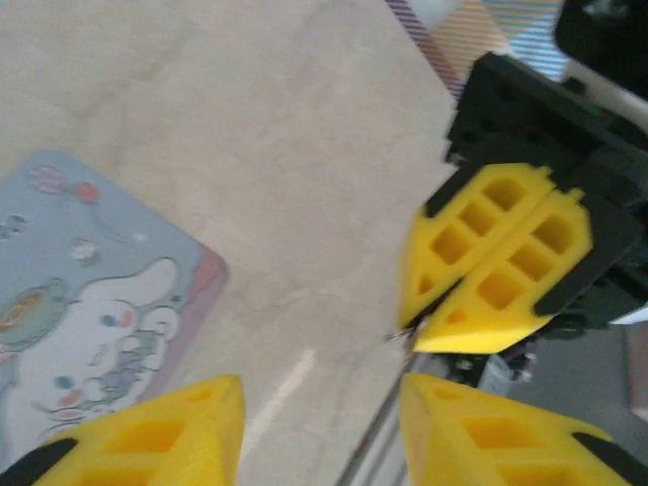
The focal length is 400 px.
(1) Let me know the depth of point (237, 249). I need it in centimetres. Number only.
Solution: 34.4
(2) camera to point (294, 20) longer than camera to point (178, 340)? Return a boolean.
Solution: true
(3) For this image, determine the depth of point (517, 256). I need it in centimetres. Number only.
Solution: 12.1
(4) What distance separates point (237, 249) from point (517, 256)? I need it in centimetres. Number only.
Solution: 25.9
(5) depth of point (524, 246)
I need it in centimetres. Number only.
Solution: 11.9
